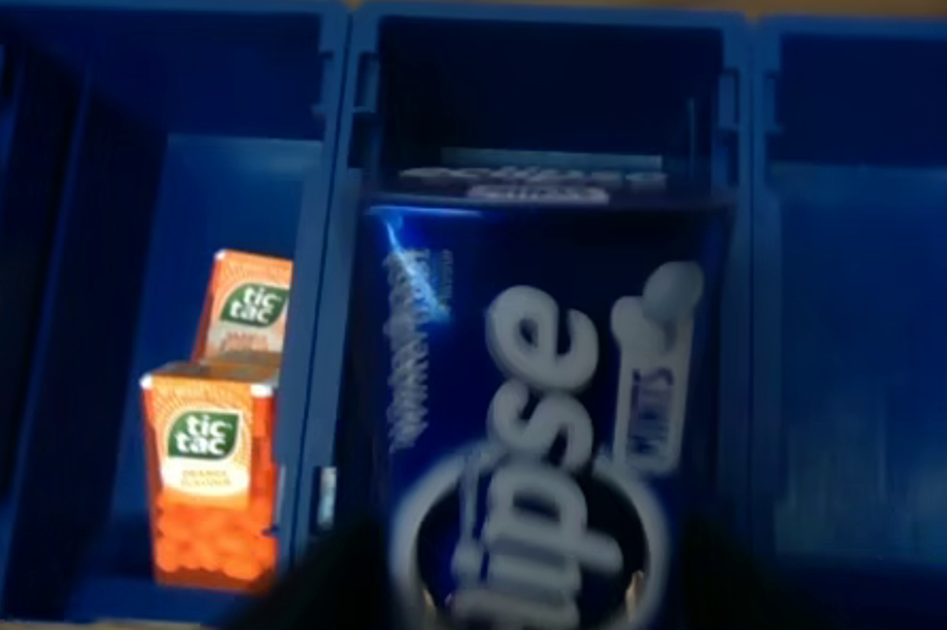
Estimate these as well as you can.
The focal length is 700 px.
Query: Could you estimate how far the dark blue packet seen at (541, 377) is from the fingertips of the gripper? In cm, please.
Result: 3.9
